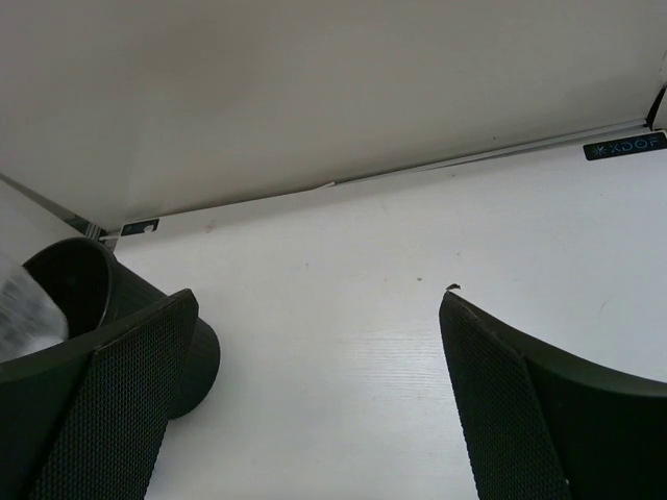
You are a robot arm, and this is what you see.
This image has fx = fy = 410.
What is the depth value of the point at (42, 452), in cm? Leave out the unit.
7.3
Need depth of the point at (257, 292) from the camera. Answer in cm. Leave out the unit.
75.5
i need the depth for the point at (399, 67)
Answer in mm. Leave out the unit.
579
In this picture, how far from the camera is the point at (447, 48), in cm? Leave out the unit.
55.0
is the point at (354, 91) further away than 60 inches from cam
No.
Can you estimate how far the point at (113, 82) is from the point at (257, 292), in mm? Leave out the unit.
407
